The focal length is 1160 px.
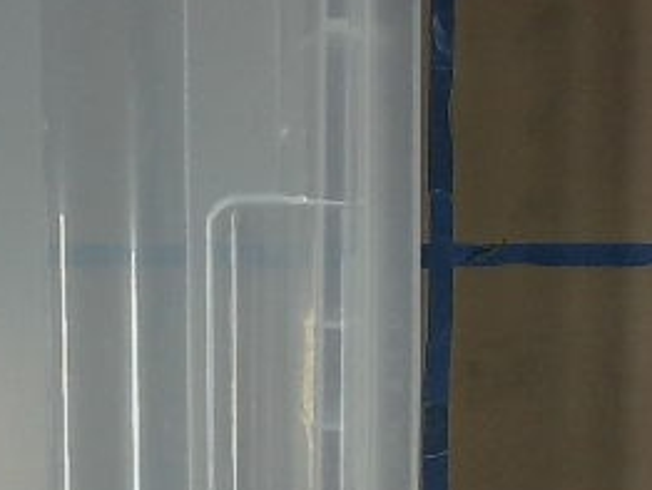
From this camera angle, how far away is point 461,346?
0.487 meters

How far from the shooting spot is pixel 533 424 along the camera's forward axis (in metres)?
0.491

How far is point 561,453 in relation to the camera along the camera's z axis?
492mm

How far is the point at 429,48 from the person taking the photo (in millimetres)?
478

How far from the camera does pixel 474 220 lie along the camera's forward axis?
0.483 m

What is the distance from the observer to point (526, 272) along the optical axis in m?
0.486

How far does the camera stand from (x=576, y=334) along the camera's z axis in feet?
1.603

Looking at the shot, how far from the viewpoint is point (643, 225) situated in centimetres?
48.7

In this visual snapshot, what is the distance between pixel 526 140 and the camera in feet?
1.580
